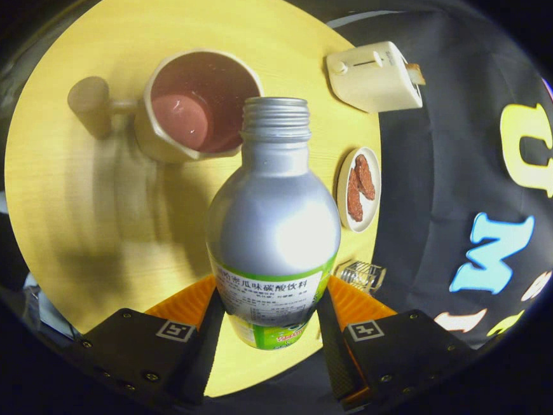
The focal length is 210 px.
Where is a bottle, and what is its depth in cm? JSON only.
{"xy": [273, 218], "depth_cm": 7.5}
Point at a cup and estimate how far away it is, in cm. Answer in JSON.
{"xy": [188, 108], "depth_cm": 21.1}
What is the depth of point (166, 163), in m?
0.21
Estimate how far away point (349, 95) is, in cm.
36.5
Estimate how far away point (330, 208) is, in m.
0.09
